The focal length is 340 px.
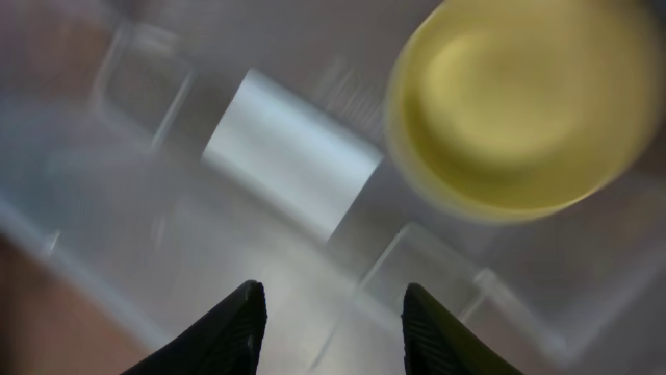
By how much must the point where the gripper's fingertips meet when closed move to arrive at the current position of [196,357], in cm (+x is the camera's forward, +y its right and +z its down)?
(-3.5, -2.4, -0.4)

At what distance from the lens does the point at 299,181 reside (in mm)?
264

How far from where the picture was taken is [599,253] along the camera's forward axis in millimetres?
229

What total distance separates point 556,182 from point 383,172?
0.375 feet

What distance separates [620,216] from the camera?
22.4 cm

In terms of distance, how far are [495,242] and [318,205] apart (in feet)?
0.43

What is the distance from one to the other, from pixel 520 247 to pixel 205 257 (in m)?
0.25

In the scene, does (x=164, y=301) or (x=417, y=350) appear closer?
(x=417, y=350)

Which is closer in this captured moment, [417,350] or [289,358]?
[417,350]

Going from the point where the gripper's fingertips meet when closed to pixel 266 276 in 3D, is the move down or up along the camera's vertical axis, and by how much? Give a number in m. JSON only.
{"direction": "down", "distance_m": 0.040}

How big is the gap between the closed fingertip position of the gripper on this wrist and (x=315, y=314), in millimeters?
195

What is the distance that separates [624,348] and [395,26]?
275mm

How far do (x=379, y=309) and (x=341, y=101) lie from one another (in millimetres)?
163

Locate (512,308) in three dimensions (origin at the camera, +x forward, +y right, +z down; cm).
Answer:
(24.4, 13.3, 8.9)

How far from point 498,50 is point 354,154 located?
0.385 feet

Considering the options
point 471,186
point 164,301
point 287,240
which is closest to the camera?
point 471,186

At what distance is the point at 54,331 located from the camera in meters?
0.33

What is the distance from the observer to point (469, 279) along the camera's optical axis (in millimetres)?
248

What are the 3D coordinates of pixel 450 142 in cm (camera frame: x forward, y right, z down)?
(23.7, 8.4, -3.1)

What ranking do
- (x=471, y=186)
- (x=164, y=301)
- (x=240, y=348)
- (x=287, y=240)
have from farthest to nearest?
(x=164, y=301) → (x=287, y=240) → (x=471, y=186) → (x=240, y=348)

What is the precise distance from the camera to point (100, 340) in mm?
324

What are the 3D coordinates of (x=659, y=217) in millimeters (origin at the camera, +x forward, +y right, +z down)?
(220, 217, 20)

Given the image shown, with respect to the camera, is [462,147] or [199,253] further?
[199,253]

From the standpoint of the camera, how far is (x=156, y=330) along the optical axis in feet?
1.02

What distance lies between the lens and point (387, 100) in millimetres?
244

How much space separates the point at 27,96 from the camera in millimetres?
306

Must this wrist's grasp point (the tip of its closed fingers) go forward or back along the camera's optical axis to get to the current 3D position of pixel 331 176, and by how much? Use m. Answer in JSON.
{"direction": "forward", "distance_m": 0.164}
